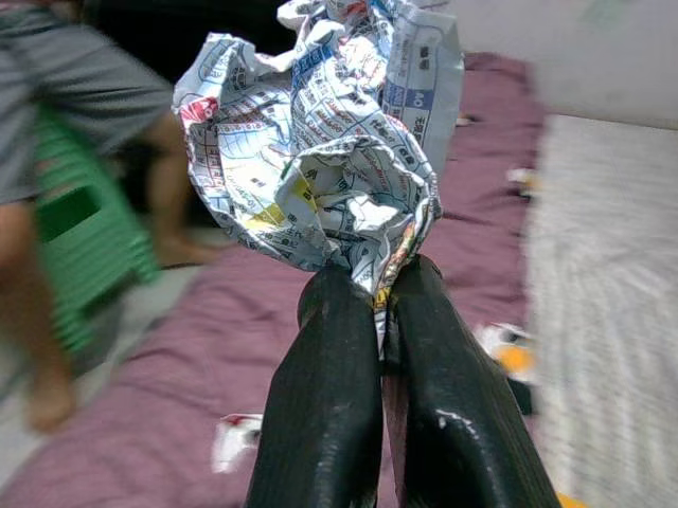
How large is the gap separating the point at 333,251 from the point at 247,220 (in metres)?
0.024

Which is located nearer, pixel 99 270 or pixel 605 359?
pixel 605 359

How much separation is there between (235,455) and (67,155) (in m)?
0.826

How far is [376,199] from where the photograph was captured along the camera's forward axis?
0.091 metres

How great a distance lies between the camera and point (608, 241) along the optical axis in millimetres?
721

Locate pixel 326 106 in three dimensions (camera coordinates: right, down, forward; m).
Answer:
(-0.002, -0.033, 0.098)

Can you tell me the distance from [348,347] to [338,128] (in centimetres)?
5.2

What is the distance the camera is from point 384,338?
0.078 m

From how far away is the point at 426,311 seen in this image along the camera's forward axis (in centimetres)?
6.8

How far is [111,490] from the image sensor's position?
13.70 inches

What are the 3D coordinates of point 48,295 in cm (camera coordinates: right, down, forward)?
(-56.6, 8.7, 84.4)

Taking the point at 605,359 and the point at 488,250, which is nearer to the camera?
the point at 605,359

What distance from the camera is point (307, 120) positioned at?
10.0cm

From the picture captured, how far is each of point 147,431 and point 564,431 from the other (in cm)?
41.3

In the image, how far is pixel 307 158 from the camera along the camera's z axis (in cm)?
8.9

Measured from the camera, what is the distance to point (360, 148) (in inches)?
3.53

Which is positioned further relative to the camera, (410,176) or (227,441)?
(227,441)

